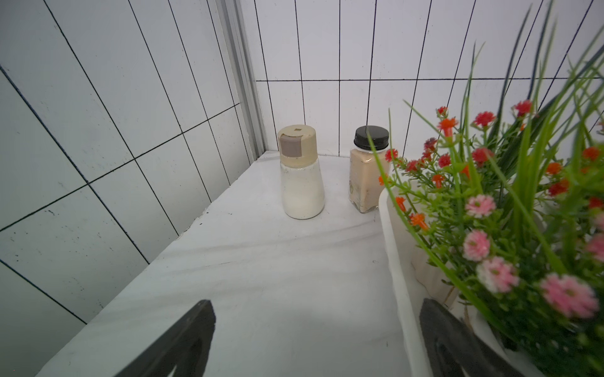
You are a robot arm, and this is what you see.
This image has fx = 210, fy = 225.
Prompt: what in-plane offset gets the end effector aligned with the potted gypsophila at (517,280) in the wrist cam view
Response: Shift 64 mm right and 34 mm up.

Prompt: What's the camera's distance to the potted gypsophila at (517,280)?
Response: Somewhere near 67 mm.

